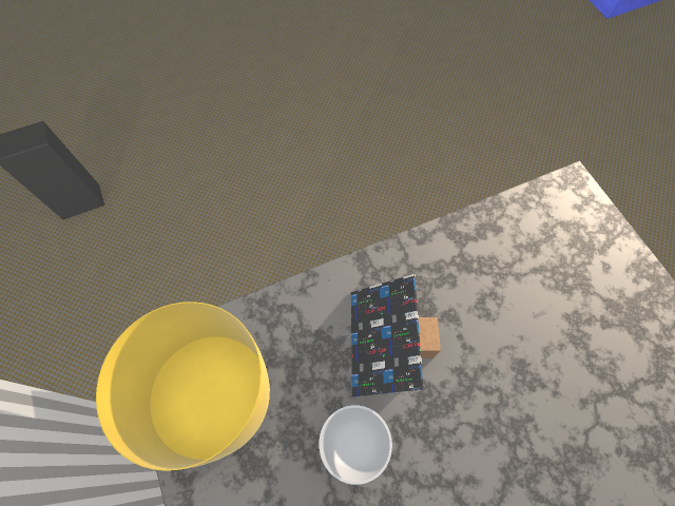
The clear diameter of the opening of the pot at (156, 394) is 18 cm.
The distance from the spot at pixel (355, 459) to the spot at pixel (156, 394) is 28 cm.
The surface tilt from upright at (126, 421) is 4°.
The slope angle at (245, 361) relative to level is 0°.
